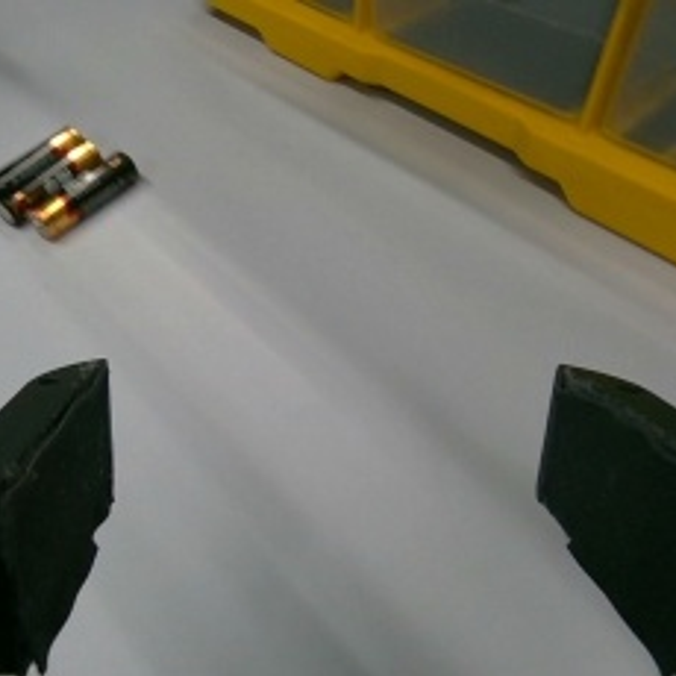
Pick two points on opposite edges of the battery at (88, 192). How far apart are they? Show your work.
Actual size ≈ 4.9 cm
Edges: (38, 230), (130, 161)
Size in pixels = √((130 − 38)² + (230 − 161)²) = 115 px
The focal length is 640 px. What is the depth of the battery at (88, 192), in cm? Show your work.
Depth = focal length × actual size ÷ size in pixels = 640 × 4.9 ÷ 115 = 27.3 cm
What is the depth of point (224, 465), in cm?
18.8
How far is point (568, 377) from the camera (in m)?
0.096
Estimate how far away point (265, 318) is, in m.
0.224
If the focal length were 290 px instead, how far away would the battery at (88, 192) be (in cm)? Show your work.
Depth = focal length × actual size ÷ size in pixels = 290 × 4.9 ÷ 115 = 12.4 cm
